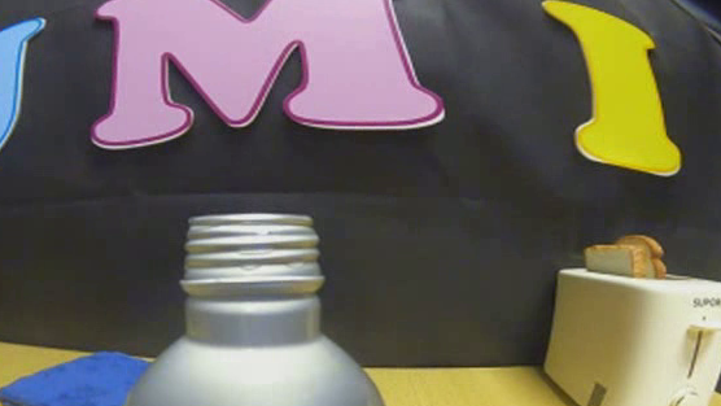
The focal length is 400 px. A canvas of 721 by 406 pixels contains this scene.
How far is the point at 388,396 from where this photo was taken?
318mm

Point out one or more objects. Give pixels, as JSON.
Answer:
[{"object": "white toaster", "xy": [637, 348]}]

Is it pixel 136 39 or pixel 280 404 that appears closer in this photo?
pixel 280 404

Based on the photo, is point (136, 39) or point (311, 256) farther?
point (136, 39)

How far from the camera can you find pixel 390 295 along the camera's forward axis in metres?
0.398

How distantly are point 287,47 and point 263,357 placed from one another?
367 mm

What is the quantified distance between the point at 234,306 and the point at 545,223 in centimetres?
40.6

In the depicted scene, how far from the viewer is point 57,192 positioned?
1.144 ft

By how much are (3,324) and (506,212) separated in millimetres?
669

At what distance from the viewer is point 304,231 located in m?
0.093

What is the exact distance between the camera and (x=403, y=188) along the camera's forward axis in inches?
15.31

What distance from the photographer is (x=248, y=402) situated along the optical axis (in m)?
0.066

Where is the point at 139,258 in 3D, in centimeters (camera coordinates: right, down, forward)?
(-23.1, 5.8, 36.6)

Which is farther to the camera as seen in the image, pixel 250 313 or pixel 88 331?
pixel 88 331

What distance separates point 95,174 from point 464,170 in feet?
1.258

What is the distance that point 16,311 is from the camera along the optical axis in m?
0.351

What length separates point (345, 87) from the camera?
0.374 m

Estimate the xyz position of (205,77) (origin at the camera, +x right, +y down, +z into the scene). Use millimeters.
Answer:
(-139, -156, 357)
